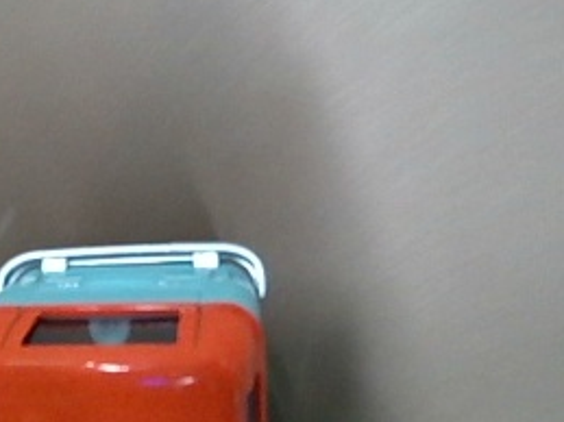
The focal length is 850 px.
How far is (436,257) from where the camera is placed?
18.5 centimetres

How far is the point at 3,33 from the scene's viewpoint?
0.169 metres

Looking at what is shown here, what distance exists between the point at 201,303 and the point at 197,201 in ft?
0.172

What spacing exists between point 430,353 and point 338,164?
4.6 centimetres

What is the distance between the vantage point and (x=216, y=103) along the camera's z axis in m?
0.175

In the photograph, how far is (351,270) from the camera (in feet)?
0.602

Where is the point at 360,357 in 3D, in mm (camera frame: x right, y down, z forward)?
(16, 32, 187)

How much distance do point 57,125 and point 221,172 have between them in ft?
0.118

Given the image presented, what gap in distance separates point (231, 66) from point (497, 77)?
55 millimetres

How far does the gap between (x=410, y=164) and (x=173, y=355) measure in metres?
0.081

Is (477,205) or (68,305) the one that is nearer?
(68,305)

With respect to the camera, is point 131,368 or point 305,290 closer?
point 131,368

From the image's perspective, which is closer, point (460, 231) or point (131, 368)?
point (131, 368)

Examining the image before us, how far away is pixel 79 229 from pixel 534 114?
99mm

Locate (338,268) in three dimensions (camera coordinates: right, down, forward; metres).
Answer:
(0.012, 0.012, 0.183)

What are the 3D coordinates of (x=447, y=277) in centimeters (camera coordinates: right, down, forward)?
(3.5, 1.4, 18.5)

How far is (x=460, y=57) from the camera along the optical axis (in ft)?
0.583

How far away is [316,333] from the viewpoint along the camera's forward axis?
0.185 meters

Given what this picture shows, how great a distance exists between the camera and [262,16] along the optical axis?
6.80 inches

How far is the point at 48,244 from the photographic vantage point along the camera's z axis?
0.177 metres

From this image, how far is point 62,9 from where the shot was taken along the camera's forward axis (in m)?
0.169
